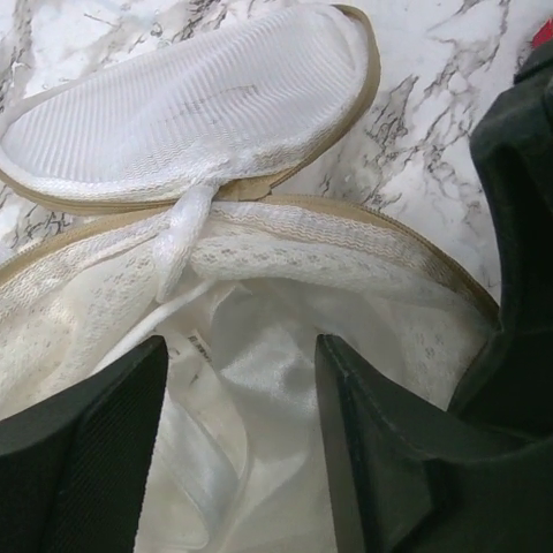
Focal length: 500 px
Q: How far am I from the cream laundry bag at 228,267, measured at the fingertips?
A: My estimate: 1.2 inches.
